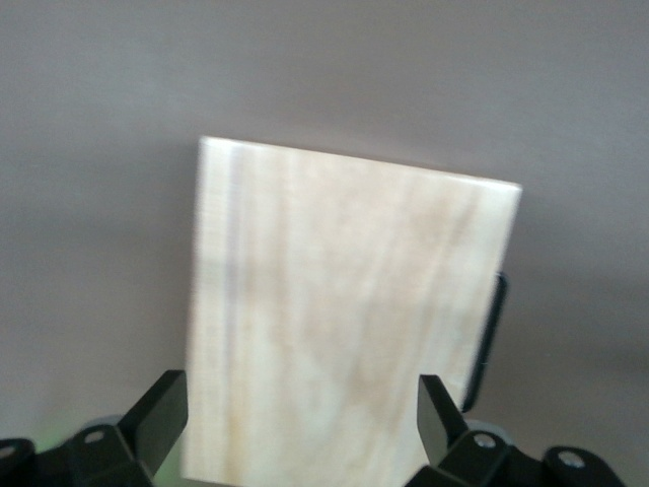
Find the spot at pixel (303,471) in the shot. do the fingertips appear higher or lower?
Higher
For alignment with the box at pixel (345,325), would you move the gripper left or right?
Right!
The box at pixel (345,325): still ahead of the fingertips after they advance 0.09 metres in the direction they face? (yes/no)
Yes
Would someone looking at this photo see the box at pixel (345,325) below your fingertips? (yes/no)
No
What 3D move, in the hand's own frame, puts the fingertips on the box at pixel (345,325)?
0.026 metres to the right, 0.023 metres down and 0.185 metres forward
